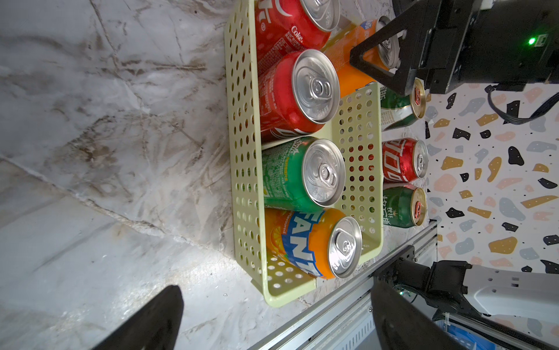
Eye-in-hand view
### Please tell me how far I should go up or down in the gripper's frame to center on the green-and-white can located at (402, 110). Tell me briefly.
Looks like 4.8 centimeters up.

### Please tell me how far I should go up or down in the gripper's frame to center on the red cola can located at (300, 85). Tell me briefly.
Looks like 8.2 centimeters up.

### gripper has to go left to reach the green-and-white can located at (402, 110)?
No

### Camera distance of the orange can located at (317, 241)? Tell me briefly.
About 17.3 centimeters.

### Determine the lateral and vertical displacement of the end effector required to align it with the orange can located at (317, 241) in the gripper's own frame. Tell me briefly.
Move 3.6 centimeters right and 3.4 centimeters down.

